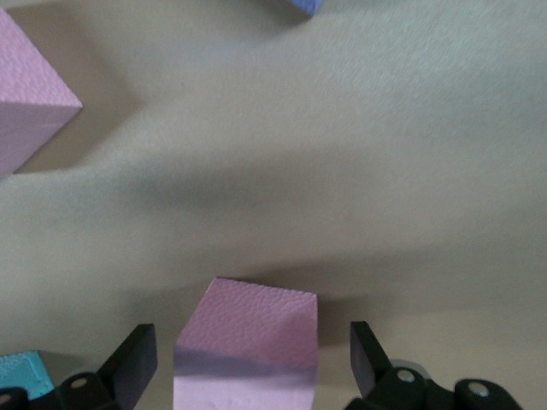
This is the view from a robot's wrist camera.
**Question:** Based on the wrist camera image, which vertical direction must the end effector shift to point directly at the light blue block at (x=23, y=371)? Answer in a sentence.
**Answer:** From the wrist cam's viewpoint, getting the tool on the light blue block at (x=23, y=371) means going down.

**Question:** Left or right: which way must the jaws travel to line up with the light blue block at (x=23, y=371)? Answer in a sentence.
**Answer:** In this image, the light blue block at (x=23, y=371) sits on the gripper's left.

**Question:** Estimate how much forward motion is left before the fingertips draw level with the light blue block at (x=23, y=371). Answer in a sentence.
**Answer:** Ignoring sideways offset, the light blue block at (x=23, y=371) is ahead of the fingertips along the gripper's axis by 1.5 in.

